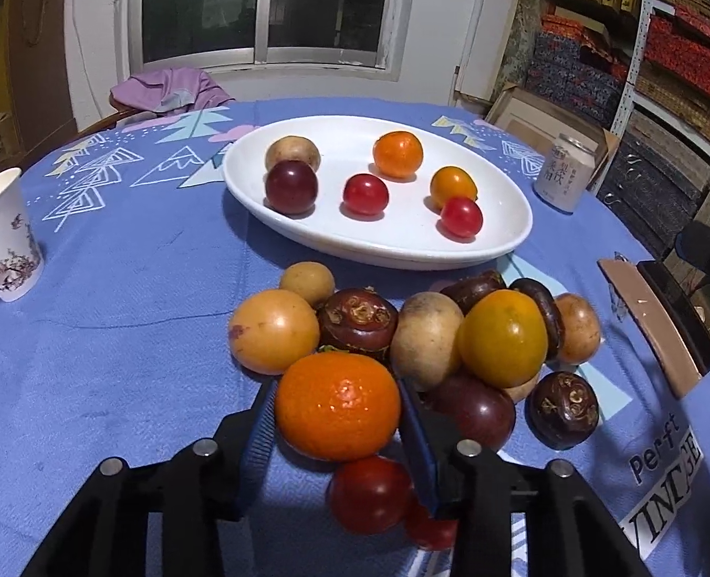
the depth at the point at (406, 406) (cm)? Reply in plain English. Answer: The distance from the camera to the point at (406, 406) is 10.0 cm.
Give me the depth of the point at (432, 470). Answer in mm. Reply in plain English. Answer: The z-distance from the camera to the point at (432, 470) is 71 mm.
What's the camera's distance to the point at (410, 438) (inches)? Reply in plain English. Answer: The estimated depth of the point at (410, 438) from the camera is 3.6 in.
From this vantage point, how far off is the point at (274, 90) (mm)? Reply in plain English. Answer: The camera is separated from the point at (274, 90) by 1101 mm.
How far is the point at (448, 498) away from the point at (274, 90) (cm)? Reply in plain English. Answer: A straight line from the point at (448, 498) to the point at (274, 90) would be 138.8 cm long.
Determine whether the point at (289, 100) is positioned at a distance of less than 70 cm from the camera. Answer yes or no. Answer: Yes
